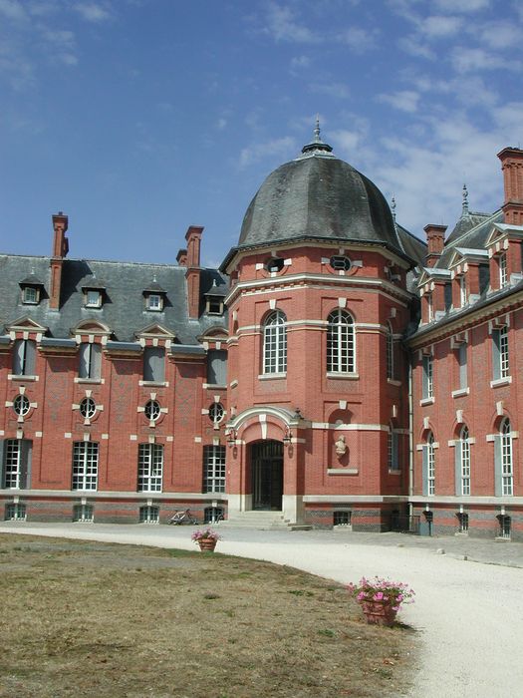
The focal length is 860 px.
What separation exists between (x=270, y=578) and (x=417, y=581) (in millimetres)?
2954

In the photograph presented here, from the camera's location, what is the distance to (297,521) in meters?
34.3

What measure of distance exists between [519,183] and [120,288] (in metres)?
21.3

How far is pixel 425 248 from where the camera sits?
155ft

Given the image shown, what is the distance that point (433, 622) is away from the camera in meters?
12.5

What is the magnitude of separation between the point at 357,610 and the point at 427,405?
76.7 ft

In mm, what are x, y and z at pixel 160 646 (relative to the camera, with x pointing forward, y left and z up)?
(10141, 1190, -3518)

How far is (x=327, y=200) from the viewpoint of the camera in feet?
122

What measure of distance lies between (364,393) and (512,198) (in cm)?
1001

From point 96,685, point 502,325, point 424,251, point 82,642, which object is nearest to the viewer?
point 96,685

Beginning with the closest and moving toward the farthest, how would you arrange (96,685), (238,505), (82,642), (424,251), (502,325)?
(96,685) < (82,642) < (502,325) < (238,505) < (424,251)

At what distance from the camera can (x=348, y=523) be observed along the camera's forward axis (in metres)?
35.2

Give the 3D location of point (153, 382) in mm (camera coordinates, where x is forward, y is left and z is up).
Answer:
(41781, 5245, -1627)

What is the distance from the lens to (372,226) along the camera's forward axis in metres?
37.1

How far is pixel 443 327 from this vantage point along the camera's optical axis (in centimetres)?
3366

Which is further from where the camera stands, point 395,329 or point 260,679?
point 395,329

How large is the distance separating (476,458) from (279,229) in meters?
13.0

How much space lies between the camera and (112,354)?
41.4 m

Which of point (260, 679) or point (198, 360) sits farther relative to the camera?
point (198, 360)

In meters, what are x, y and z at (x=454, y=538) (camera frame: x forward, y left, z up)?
(30.41, -6.86, -6.73)

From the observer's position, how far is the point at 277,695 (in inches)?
330

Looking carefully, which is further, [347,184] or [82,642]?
[347,184]

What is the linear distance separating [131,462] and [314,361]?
1104cm
